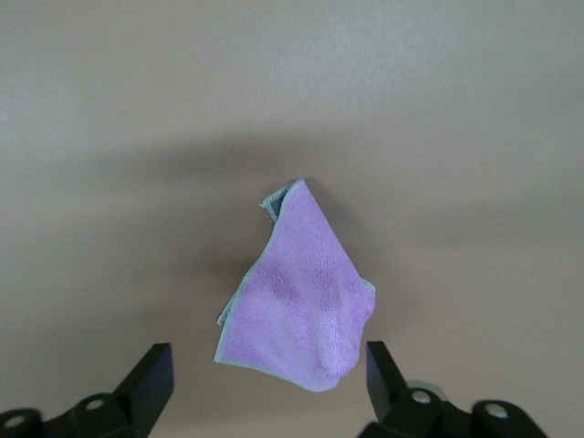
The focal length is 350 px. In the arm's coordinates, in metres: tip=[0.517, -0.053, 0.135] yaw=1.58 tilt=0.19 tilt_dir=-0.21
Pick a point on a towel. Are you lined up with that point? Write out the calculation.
Towel: at (298, 310)
Spot straight below the gripper: (286, 244)
Error right in the picture ~ 0.010 m
Error up in the picture ~ -0.057 m
Picture right, in the arm's axes = (cos(yaw), sin(yaw)) = (cos(1.58), sin(1.58)) = (-0.009, 1.000)
Picture up, in the arm's axes = (-sin(yaw), cos(yaw)) = (-1.000, -0.009)
Move = error right * picture right + error up * picture up = 0.010 * (-0.009, 1.000) + (-0.057) * (-1.000, -0.009) = (0.057, 0.011) m
New position = tip + move = (0.517, -0.053) + (0.057, 0.011) = (0.574, -0.042) m
Distance to move = sqrt(0.057**2 + 0.011**2) = 0.058 m
Lined up (within 0.02 m)? 0.058 >= 0.02, so no
